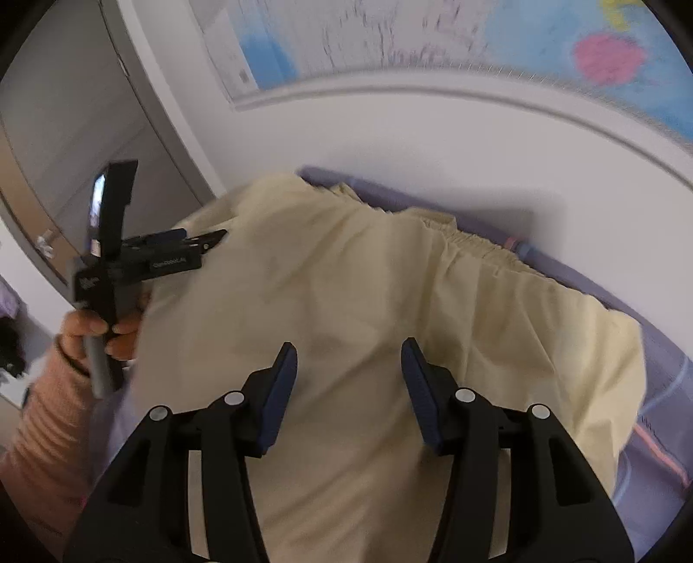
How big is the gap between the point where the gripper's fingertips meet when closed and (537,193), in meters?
0.153

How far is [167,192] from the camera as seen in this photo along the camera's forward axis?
964 mm

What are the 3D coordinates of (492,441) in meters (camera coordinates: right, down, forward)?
(0.039, 0.043, 0.054)

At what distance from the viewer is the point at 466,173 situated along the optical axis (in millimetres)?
170

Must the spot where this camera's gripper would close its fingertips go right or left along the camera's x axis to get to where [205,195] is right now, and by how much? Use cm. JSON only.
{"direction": "left", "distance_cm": 66.6}

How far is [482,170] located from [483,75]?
0.228ft

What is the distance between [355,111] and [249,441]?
25.0 cm

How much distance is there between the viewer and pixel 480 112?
12.7 centimetres

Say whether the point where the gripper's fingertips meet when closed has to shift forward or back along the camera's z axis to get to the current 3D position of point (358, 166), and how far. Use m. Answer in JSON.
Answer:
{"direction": "forward", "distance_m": 0.134}

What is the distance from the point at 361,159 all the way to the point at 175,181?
1.121 metres

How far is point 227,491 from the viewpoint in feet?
0.136

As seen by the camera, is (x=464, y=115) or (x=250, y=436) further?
(x=464, y=115)

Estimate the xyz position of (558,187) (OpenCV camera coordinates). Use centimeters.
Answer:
(12.8, -5.7, 11.6)

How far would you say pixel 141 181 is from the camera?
84.9 cm

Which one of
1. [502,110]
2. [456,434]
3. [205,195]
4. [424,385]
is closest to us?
[456,434]

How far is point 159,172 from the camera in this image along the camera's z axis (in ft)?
2.917

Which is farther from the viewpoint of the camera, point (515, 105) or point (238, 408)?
point (515, 105)

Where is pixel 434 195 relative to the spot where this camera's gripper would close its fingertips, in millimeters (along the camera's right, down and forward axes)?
(73, -110, 82)

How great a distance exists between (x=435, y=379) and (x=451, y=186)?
0.521 ft

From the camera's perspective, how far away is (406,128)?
0.600 ft

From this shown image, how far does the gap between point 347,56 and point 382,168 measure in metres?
0.114

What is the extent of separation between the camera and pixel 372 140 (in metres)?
0.220

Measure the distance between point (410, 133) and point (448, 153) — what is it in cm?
3.6

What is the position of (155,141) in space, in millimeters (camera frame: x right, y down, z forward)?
(-824, -602, 806)

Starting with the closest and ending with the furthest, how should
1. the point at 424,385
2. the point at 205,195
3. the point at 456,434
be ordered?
the point at 456,434 < the point at 424,385 < the point at 205,195

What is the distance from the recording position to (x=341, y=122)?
0.233m

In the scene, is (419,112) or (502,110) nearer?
(502,110)
